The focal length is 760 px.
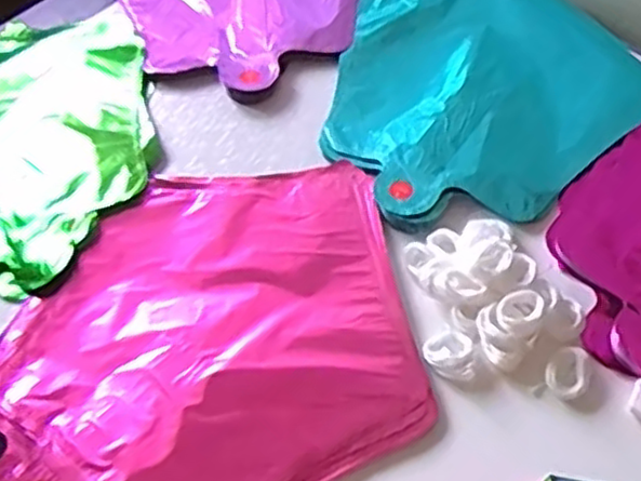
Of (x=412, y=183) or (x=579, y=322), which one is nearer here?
(x=579, y=322)

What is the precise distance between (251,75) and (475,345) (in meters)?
0.271

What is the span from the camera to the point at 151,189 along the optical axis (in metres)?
0.521

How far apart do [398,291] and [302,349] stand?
0.068m

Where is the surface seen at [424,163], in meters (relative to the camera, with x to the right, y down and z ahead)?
(0.070, -0.052, 0.505)

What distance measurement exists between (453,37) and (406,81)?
61mm

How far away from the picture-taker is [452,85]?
21.62 inches

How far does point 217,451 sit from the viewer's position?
1.373ft

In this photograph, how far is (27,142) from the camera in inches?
22.35

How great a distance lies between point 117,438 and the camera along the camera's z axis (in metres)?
0.424

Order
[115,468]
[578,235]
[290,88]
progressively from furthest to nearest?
[290,88] > [578,235] > [115,468]

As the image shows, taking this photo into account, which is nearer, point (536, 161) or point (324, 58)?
point (536, 161)

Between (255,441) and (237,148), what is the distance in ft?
0.721

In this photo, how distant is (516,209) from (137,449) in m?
0.269

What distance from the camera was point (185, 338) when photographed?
1.498 feet

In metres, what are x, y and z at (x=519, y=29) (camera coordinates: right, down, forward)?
(0.156, -0.165, 0.579)

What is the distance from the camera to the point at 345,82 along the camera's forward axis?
1.856ft

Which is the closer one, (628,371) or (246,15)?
(628,371)

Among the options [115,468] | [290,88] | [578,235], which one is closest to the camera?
[115,468]

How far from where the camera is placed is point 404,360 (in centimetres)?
43.2

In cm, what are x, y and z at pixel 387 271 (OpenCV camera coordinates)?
(4.2, 1.9, 46.7)

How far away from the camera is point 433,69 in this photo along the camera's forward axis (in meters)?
0.563

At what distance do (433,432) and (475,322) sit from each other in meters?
0.068
